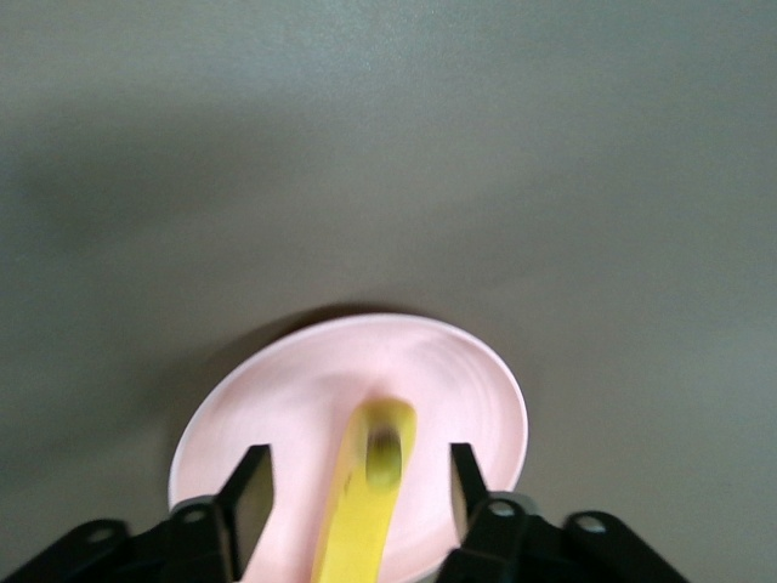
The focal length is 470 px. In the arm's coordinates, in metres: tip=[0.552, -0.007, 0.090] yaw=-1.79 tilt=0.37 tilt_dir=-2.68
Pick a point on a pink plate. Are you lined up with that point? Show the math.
Pink plate: at (289, 400)
Going straight down, the gripper lands at: (330, 351)
Offset right in the image ≈ -0.023 m
Offset up in the image ≈ -0.027 m
Image right, in the arm's axes = (cos(yaw), sin(yaw)) = (cos(-1.79), sin(-1.79)) = (-0.217, -0.976)
Image up, in the arm's axes = (-sin(yaw), cos(yaw)) = (0.976, -0.217)
Move = offset right * image right + offset up * image up = -0.023 * (-0.217, -0.976) + (-0.027) * (0.976, -0.217) = (-0.021, 0.028) m
Goal = tip + move = (0.552, -0.007) + (-0.021, 0.028) = (0.531, 0.021) m
Distance to move = sqrt((-0.021)^2 + 0.028^2) = 0.035 m
Lined up (within 0.02 m)? 0.035 >= 0.02, so no
